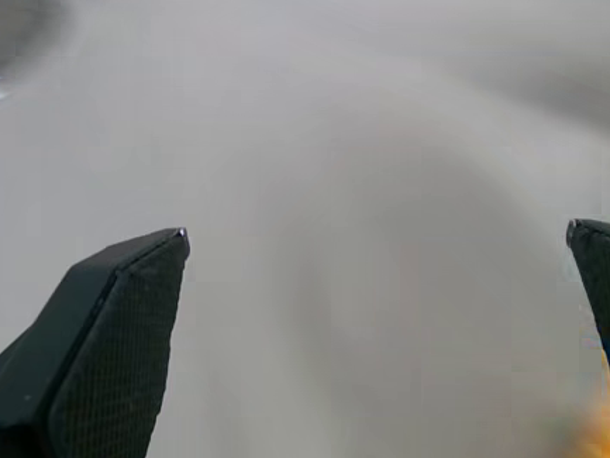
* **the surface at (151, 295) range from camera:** 3.4 in
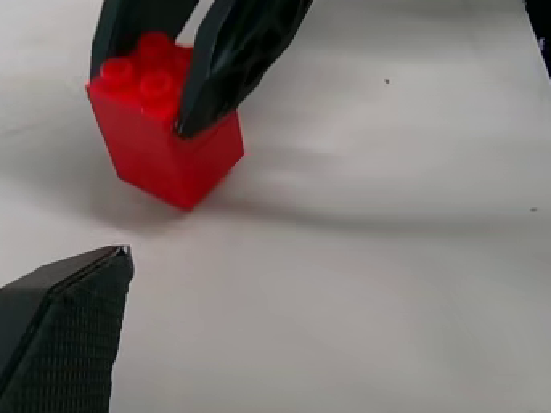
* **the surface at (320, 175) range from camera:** 8.3 in
